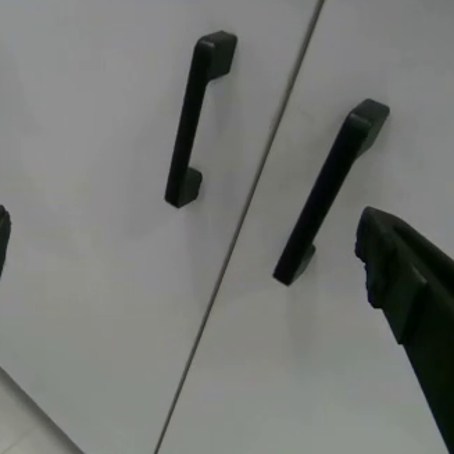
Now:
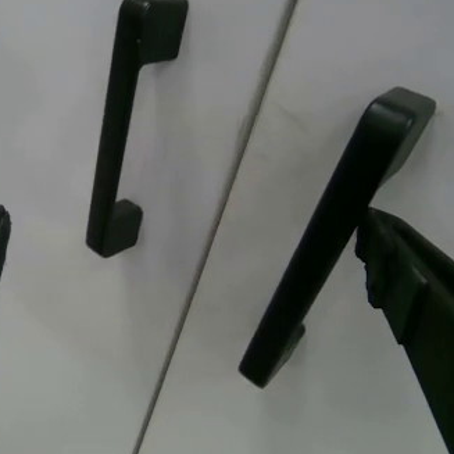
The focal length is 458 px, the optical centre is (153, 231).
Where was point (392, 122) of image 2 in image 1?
[362, 123]
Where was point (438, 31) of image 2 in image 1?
[389, 68]
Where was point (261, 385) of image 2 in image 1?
[288, 284]
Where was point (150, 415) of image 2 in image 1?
[206, 321]
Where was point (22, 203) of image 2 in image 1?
[105, 172]
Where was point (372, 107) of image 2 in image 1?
[350, 115]
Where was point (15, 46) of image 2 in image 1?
[103, 58]
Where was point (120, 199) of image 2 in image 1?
[189, 168]
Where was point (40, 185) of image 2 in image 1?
[121, 158]
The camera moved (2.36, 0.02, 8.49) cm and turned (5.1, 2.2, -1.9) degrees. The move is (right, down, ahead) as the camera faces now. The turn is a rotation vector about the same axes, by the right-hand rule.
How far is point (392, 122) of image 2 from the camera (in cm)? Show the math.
Same point in image 1: (362, 123)
Lens distortion: small
Without the rotation = (362, 123) rotated by (-5.1, -2.2, 1.9) degrees = (341, 173)
Disparity in x = 341 - 392 = -51 px
Pixels from centre = 341 - 153 = 188 px
Depth = (focal length * move right - pixels from centre * move ahead) / disparity = (458 * 2.36 - 188 * 8.49) / (-51) = (1080.88 - 1596.12) / (-51) = -515.24 / (-51) = 10.1 cm
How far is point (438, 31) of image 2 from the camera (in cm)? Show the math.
Same point in image 1: (389, 68)
Lens distortion: small
Without the rotation = (389, 68) rotated by (-5.1, -2.2, 1.9) degrees = (366, 122)
Disparity in y = 122 - 31 = 91 px
Pixels from centre = 122 - 231 = -109 px
Depth = (focal length * move down - pixels from centre * move ahead) / disparity = (458 * 0.02 - (-109) * 8.49) / 91 = (9.16 - (-925.41)) / 91 = 934.57 / 91 = 10.3 cm
